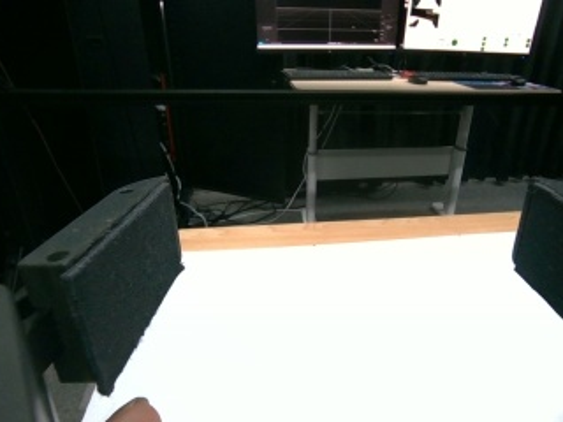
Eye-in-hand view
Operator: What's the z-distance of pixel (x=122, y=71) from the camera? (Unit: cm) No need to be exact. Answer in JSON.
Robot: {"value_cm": 138}
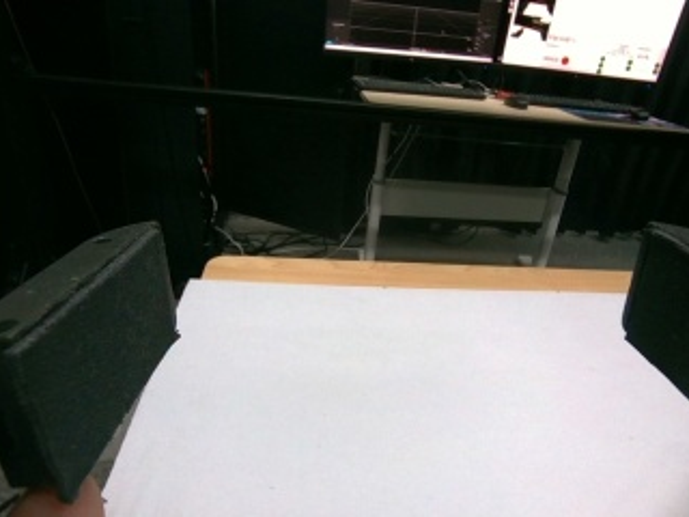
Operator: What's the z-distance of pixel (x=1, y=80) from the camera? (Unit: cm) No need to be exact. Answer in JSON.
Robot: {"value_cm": 104}
